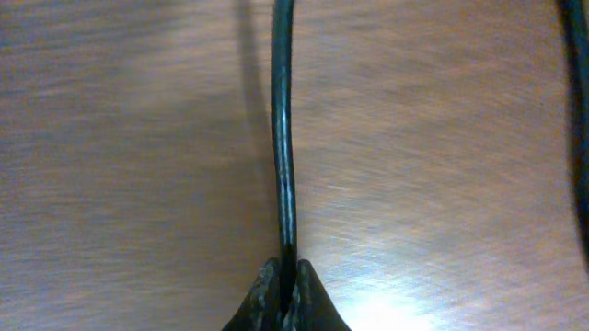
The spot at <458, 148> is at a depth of 11.2 cm.
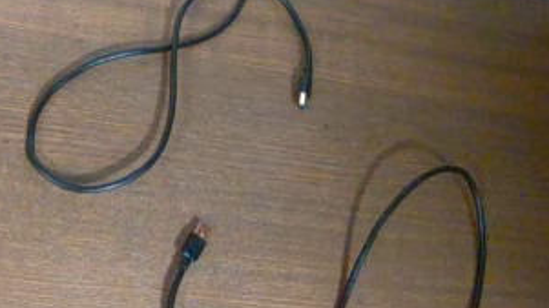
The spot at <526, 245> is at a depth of 60.8 cm.
